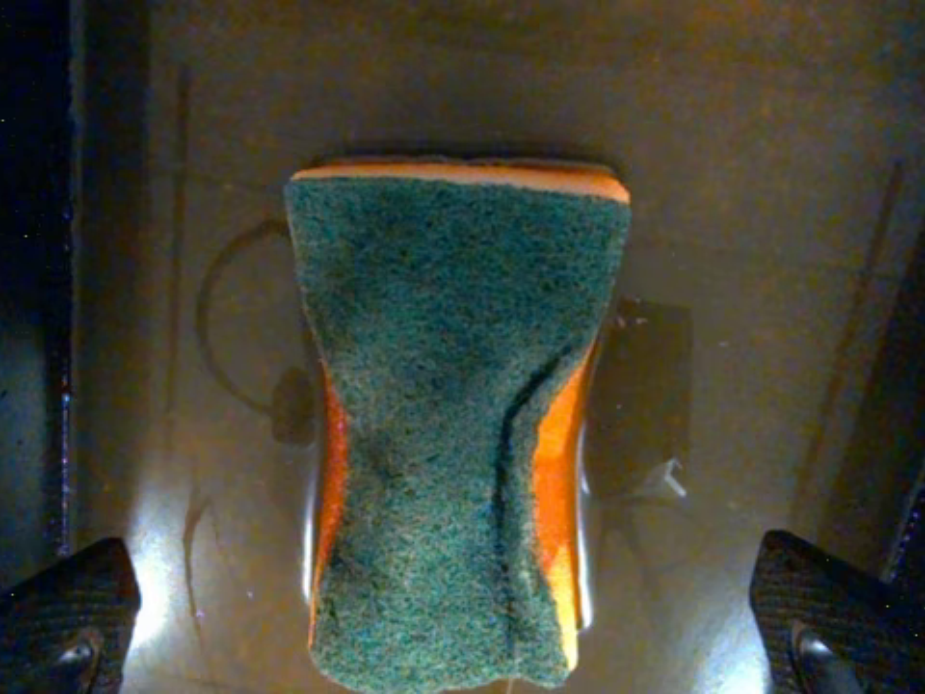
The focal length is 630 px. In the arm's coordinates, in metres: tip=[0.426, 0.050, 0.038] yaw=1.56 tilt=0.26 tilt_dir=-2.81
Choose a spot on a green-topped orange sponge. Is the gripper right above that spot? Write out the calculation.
Green-topped orange sponge: pixel (457, 417)
Going straight down, the gripper lands at: (451, 524)
Error right in the picture ≈ 0.001 m
Error up in the picture ≈ 0.020 m
Picture right, in the arm's axes = (cos(yaw), sin(yaw)) = (cos(1.56), sin(1.56)) = (0.011, 1.000)
Picture up, in the arm's axes = (-sin(yaw), cos(yaw)) = (-1.000, 0.011)
Move = error right · picture right + error up · picture up = 0.001 · (0.011, 1.000) + 0.020 · (-1.000, 0.011) = (-0.020, 0.001) m
New position = tip + move = (0.426, 0.050) + (-0.020, 0.001) = (0.406, 0.051) m
Distance to move = √((-0.020)² + 0.001²) = 0.02002 m
Lined up (within 0.02 m)? 0.02002 ≥ 0.02, so no
